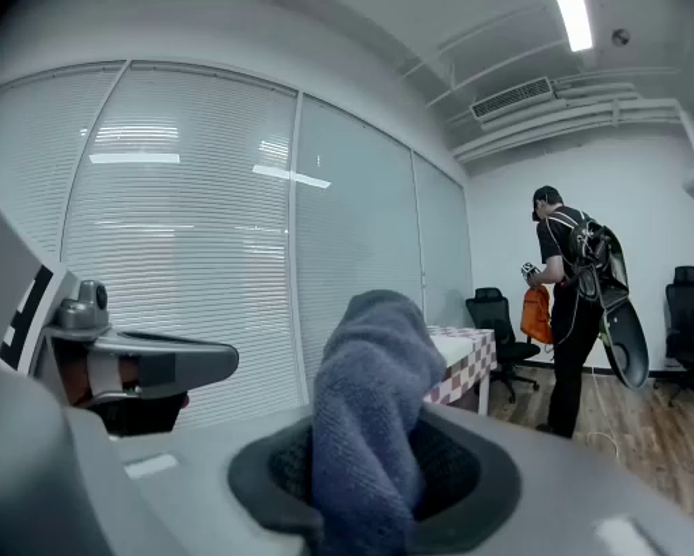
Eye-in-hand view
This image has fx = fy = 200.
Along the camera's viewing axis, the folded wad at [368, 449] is 5.7 cm out.
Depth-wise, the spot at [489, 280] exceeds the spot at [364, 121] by 74.5 cm.
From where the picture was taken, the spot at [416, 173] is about 179.5 cm away.
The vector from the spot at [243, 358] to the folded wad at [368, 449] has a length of 101.9 cm.
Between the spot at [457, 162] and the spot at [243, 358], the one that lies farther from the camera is the spot at [457, 162].
